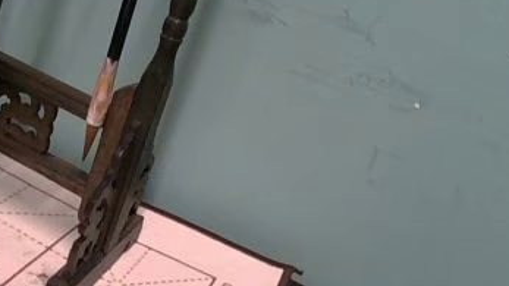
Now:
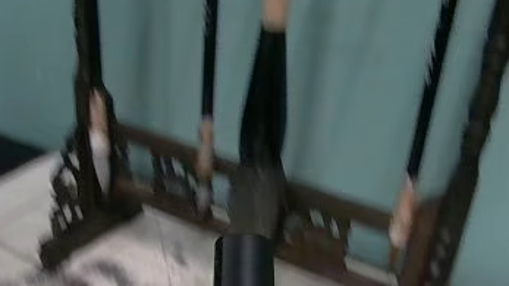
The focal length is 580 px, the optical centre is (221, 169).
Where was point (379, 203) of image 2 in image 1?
hidden
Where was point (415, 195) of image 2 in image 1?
[113, 78]
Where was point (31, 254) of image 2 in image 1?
out of view
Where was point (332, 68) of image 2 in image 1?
out of view
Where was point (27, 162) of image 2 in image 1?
out of view
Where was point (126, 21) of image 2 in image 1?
out of view
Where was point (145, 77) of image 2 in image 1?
out of view
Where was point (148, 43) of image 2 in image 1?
out of view
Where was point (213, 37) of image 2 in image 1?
out of view
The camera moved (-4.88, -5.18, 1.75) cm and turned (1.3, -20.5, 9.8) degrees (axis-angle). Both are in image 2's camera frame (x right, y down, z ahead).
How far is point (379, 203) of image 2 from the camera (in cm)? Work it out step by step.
In image 1: hidden, so can't triangulate
Estimated depth ≈ 42.6 cm
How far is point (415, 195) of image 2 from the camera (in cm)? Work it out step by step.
In image 1: (113, 78)
Lens distortion: small
Without the rotation = (113, 78) rotated by (-1.3, 20.5, -9.8) degrees = (309, 94)
Disparity in x = 309 − 415 = -106 px
Pixels from centre = 309 − 221 = 88 px
Depth = (focal length × move right − pixels from centre × move ahead) / disparity = (580 × (-4.88) − 88 × 1.75) / (-106) = (-2830.4 − 154) / (-106) = -2984.4 / (-106) = 28.2 cm
